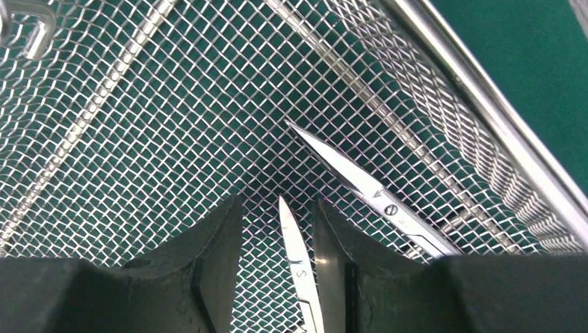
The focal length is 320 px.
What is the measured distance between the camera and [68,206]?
0.512 feet

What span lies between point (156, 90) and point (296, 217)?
0.084 metres

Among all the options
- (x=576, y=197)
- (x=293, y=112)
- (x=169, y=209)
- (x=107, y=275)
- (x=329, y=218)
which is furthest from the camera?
(x=169, y=209)

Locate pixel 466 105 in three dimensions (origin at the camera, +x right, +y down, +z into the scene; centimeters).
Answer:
(3.6, -1.3, 6.9)

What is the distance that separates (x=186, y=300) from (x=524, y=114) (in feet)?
0.482

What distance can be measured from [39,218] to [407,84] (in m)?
0.186

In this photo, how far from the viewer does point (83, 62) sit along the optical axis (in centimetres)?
12.9

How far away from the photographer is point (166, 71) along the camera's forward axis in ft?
0.425

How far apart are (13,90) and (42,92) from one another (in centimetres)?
1.5

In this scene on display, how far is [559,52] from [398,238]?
3.91 inches

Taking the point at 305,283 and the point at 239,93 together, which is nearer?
the point at 239,93

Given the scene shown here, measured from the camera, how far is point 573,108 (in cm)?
13.5

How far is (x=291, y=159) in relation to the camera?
5.65 inches

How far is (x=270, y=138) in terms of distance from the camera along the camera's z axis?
0.140 m

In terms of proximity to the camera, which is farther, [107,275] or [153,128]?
[153,128]

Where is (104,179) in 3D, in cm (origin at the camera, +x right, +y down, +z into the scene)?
(-9.0, 0.6, 15.0)

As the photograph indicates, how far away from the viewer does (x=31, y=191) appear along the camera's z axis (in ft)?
0.508

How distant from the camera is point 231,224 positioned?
0.365 ft

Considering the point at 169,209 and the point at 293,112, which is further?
the point at 169,209

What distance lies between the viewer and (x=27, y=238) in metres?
0.166

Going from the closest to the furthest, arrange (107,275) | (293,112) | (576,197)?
1. (107,275)
2. (576,197)
3. (293,112)

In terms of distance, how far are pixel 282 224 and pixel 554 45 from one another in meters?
0.131

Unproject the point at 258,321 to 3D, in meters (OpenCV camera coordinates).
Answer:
(-0.020, 0.088, 0.182)
